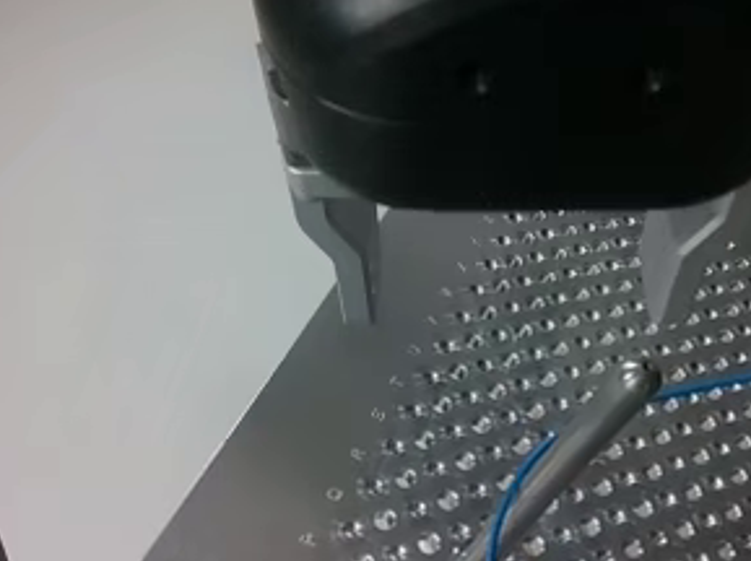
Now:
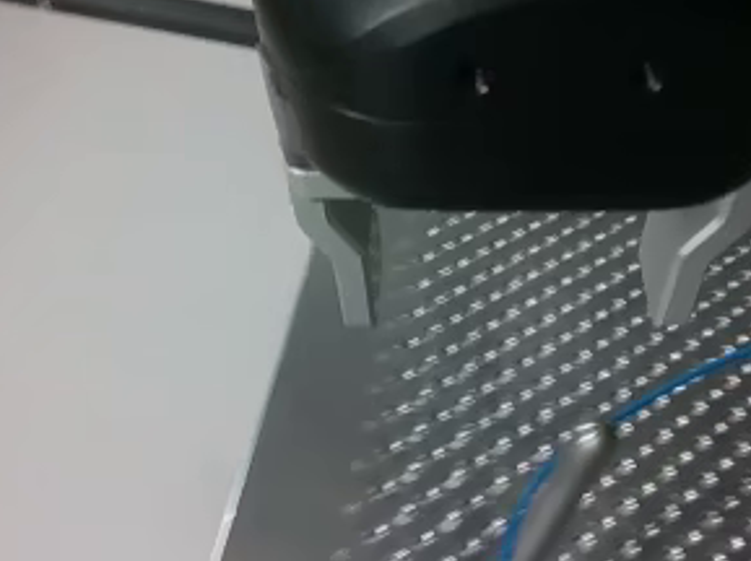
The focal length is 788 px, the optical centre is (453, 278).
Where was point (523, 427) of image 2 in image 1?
[561, 401]
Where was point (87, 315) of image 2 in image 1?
[189, 170]
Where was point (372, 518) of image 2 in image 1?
[390, 433]
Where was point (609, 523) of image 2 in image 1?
[617, 518]
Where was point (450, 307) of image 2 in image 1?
[526, 269]
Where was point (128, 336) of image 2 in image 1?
[220, 200]
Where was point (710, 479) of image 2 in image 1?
[734, 513]
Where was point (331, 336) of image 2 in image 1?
[404, 259]
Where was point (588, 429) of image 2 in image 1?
[627, 369]
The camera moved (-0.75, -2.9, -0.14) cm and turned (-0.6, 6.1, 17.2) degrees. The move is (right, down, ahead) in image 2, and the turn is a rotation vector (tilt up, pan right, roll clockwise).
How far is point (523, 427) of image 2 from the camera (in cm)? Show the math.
In image 1: (561, 401)
Lens distortion: small
Corrected for the turn = (561, 401) rotated by (0.6, -6.1, -17.2) degrees = (507, 367)
Shift in y = 367 − 427 = -60 px
Pixels from centre = 367 − 278 = 89 px
Depth = (focal length × move down − pixels from centre × move ahead) / shift = (788 × (-2.9) − 89 × (-0.14)) / (-60) = (-2285.2 − (-12.46)) / (-60) = -2272.74 / (-60) = 37.9 cm
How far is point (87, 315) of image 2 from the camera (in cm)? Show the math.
In image 1: (189, 170)
Lens distortion: small
Corrected for the turn = (189, 170) rotated by (0.6, -6.1, -17.2) degrees = (70, 256)
Shift in y = 256 − 315 = -59 px
Pixels from centre = 256 − 278 = -22 px
Depth = (focal length × move down − pixels from centre × move ahead) / shift = (788 × (-2.9) − (-22) × (-0.14)) / (-59) = (-2285.2 − 3.08) / (-59) = -2288.28 / (-59) = 38.8 cm
